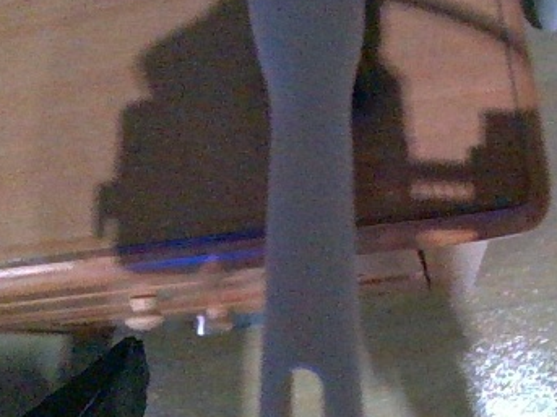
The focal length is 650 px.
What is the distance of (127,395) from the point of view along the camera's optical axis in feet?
0.317

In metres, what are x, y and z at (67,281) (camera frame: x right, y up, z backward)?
(-0.079, -0.028, -0.254)

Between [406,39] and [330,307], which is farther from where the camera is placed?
[406,39]

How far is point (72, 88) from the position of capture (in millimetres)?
267

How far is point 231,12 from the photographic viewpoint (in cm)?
25.5

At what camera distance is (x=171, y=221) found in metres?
0.243

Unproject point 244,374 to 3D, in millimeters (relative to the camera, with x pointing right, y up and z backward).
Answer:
(-36, -181, -713)

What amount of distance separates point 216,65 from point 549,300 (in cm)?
53.7

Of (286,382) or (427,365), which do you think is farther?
(427,365)

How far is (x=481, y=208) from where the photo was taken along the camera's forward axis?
0.745 ft

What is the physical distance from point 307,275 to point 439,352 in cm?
55.0

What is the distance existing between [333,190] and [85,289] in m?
0.136

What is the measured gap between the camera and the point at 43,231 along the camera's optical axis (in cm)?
25.6

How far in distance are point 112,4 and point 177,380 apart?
0.536m

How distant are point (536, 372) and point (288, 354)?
57.4 centimetres

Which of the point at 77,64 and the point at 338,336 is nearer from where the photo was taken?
the point at 338,336

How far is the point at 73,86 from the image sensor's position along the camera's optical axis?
26.7cm

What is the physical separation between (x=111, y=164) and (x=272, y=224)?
99 mm

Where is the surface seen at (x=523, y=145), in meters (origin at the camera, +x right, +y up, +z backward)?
(0.090, 0.023, -0.228)

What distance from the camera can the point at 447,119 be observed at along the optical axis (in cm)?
23.6

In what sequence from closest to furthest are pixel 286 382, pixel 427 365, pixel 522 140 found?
pixel 286 382 → pixel 522 140 → pixel 427 365

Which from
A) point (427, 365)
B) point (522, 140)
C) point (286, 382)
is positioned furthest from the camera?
point (427, 365)

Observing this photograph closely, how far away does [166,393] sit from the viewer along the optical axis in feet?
2.392
